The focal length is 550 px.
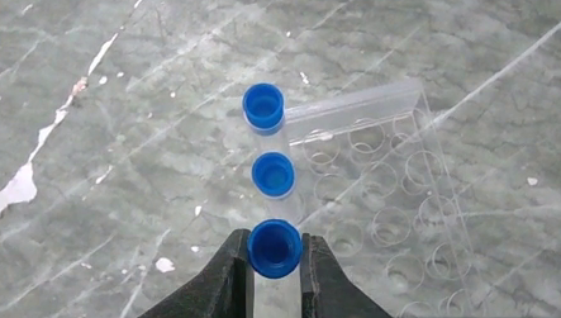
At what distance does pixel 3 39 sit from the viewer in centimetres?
28.5

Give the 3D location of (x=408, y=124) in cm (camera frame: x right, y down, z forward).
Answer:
(6.1, -1.6, 25.8)

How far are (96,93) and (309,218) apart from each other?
12.1 cm

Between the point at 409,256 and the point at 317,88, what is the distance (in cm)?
9.1

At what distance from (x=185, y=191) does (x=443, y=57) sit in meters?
0.140

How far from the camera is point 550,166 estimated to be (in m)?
0.248

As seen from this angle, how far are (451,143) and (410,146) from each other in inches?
0.75

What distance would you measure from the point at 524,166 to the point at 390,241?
72 mm

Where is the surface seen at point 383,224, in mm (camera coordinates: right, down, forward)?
(47, 30, 246)

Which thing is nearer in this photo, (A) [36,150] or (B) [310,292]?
(B) [310,292]

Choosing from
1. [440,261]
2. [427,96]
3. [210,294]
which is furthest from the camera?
[427,96]

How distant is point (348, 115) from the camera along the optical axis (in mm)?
261

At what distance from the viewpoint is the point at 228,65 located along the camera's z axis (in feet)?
0.894

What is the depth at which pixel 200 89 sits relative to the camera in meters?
0.270

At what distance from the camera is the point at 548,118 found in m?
0.254

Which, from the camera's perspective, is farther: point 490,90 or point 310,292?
point 490,90

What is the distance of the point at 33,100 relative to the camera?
27.5cm

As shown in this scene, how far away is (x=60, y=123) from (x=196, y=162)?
7.1 cm

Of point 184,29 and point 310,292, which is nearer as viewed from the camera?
point 310,292

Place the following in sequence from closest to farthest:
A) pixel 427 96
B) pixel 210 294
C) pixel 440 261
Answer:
pixel 210 294 → pixel 440 261 → pixel 427 96

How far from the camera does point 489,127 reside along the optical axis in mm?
255

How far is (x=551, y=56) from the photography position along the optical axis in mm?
262

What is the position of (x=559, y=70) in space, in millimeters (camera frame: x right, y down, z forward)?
(135, -43, 260)
